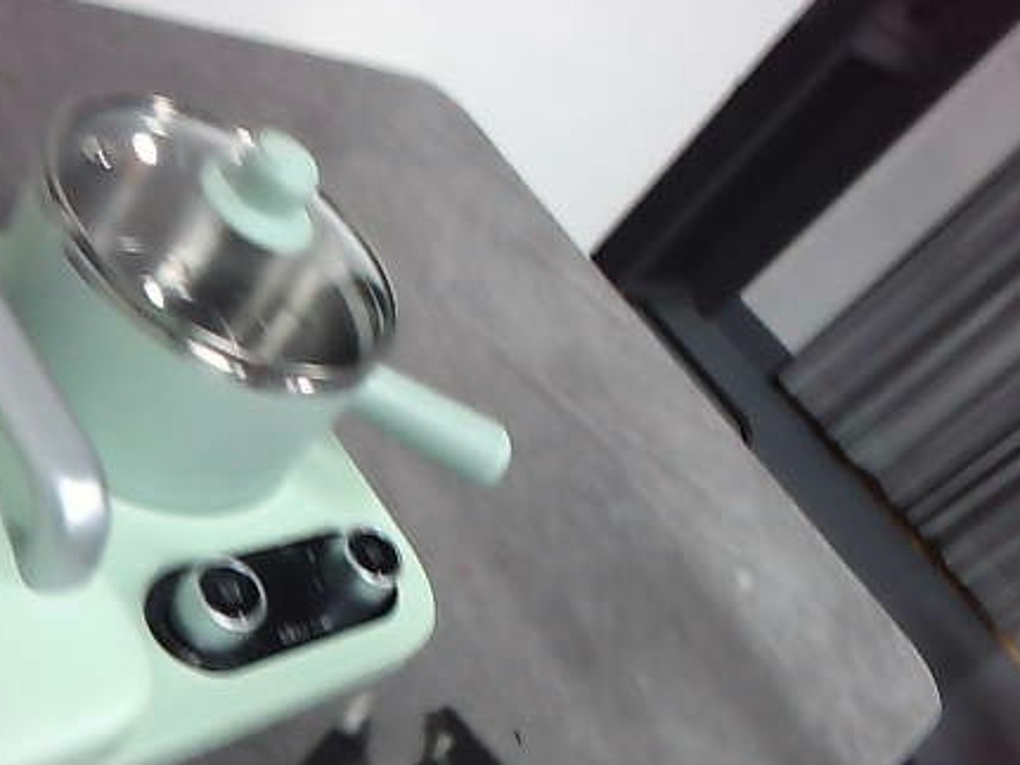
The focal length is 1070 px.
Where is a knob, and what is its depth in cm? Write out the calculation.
Pixel: (221, 595)
Endpoints: (183, 638), (250, 571)
Apparent size = √((250 - 183)² + (638 - 571)²) = 95 px
Actual size ≈ 3.6 cm
Depth = focal length · actual size / apparent size = 1070 · 3.6 / 95 = 40.5 cm
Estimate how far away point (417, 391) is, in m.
0.494
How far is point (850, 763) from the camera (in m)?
0.742
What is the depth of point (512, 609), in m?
0.636
